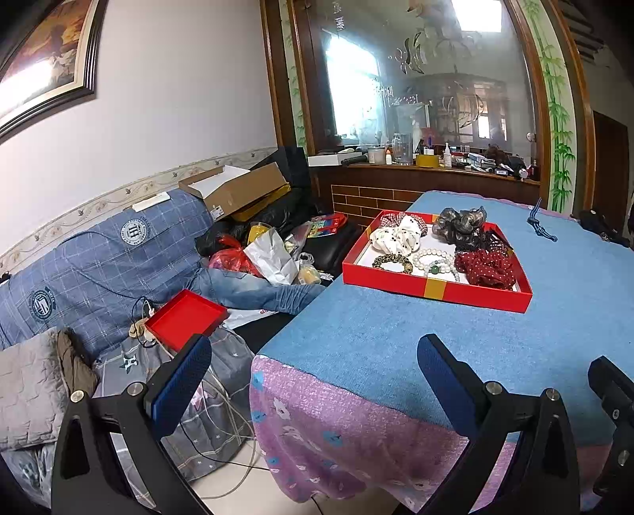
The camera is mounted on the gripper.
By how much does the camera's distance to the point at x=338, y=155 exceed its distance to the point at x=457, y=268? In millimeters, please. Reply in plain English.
The point at x=338, y=155 sits 839mm further back.

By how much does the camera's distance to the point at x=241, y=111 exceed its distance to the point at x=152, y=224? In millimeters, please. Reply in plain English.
The point at x=241, y=111 sits 469mm further back.

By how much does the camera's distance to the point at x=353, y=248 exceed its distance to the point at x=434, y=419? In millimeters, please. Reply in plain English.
The point at x=353, y=248 sits 221mm further back.

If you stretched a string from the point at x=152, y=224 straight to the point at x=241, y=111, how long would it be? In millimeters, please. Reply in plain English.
Best guess: 1026mm.

